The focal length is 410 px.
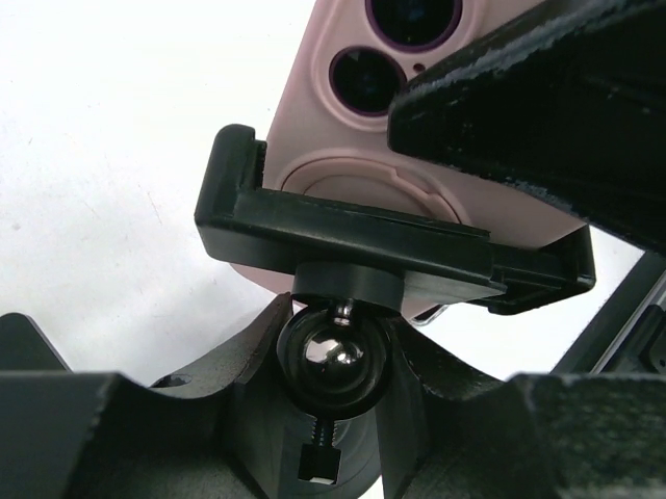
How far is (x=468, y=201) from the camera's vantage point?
0.321 ft

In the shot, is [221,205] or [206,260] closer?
[221,205]

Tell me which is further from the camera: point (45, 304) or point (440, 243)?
point (45, 304)

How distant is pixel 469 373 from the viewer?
3.19 inches

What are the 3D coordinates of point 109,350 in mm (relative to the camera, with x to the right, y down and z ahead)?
(-131, 55, 235)

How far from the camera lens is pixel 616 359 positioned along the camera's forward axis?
0.333 m

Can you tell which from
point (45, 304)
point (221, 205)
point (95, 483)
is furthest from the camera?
point (45, 304)

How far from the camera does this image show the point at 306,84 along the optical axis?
0.085 m

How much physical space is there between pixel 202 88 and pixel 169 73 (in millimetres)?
25

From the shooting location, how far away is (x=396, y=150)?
85mm

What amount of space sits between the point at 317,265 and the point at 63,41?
0.296 meters

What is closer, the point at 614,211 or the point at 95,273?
the point at 614,211

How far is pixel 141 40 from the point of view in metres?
0.293

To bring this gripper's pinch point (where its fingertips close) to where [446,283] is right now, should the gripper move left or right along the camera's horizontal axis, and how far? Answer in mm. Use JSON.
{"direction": "right", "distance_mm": 29}

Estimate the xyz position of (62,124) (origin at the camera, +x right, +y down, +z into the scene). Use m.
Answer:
(-0.177, -0.086, 0.262)

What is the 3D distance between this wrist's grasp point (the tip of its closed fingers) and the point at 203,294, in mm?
136

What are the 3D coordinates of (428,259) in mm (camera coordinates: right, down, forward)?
(21, 1, 93)

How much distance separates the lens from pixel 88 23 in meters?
0.285

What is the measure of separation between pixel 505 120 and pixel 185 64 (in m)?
0.289

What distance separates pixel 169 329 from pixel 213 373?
184mm

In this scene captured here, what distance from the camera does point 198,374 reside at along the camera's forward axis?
0.081 metres

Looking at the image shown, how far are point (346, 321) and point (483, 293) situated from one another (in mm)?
35

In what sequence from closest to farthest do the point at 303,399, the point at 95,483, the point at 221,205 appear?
the point at 95,483 → the point at 303,399 → the point at 221,205

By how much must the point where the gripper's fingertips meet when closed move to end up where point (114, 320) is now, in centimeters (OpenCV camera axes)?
(-12.9, 2.1, 9.1)

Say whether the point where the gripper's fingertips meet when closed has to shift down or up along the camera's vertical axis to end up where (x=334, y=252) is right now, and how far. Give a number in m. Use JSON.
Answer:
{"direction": "up", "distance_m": 0.018}

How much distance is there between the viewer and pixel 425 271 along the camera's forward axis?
3.69 inches

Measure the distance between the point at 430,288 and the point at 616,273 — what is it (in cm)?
33.8
